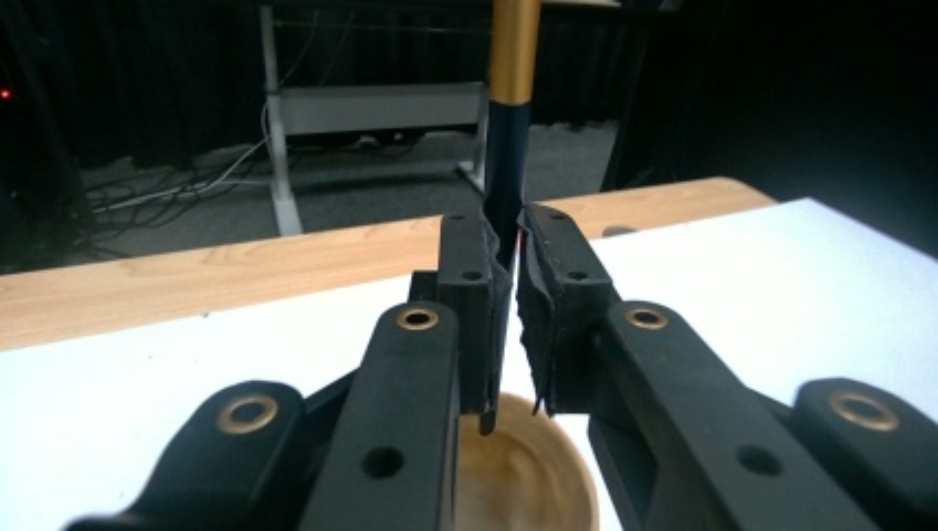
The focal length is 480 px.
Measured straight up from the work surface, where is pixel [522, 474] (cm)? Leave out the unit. 4.9
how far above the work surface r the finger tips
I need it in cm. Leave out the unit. 13.5
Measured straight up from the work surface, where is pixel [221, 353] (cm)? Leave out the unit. 0.0
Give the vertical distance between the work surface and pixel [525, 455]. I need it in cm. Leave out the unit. 5.7
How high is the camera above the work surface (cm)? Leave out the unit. 19.8
